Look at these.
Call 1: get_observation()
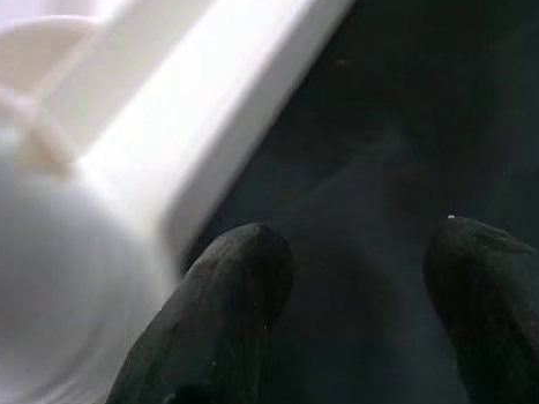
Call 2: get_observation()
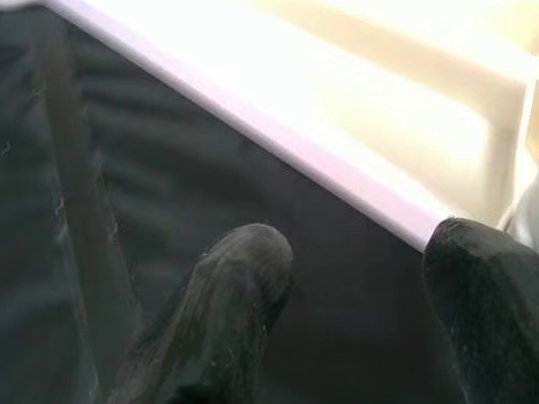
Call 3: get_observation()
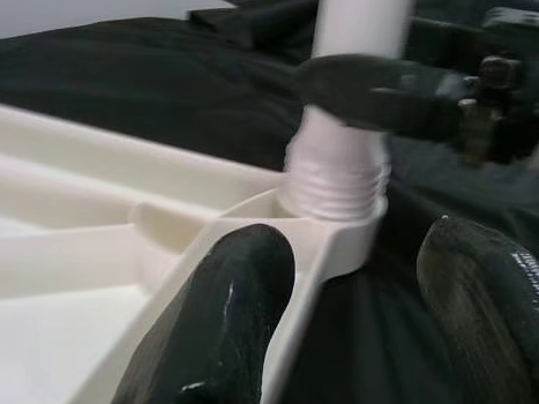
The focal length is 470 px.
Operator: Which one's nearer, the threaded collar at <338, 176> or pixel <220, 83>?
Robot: threaded collar at <338, 176>
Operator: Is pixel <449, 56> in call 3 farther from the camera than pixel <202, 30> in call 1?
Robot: yep
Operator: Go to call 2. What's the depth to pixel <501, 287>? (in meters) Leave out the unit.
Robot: 0.066
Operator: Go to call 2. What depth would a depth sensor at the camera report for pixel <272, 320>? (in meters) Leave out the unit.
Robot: 0.081
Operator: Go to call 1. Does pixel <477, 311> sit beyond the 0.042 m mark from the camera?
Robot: yep
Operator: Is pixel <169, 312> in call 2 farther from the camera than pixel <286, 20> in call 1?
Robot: nope
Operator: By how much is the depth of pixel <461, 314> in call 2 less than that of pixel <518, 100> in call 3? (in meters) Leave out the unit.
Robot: 0.094
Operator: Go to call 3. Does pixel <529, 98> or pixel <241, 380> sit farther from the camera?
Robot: pixel <529, 98>
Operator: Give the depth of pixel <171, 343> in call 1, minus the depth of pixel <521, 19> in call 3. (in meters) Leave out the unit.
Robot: -0.115
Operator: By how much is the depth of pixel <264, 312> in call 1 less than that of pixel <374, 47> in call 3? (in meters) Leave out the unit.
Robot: 0.111
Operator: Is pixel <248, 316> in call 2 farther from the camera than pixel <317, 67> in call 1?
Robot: nope
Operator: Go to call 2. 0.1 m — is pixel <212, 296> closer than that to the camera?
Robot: yep
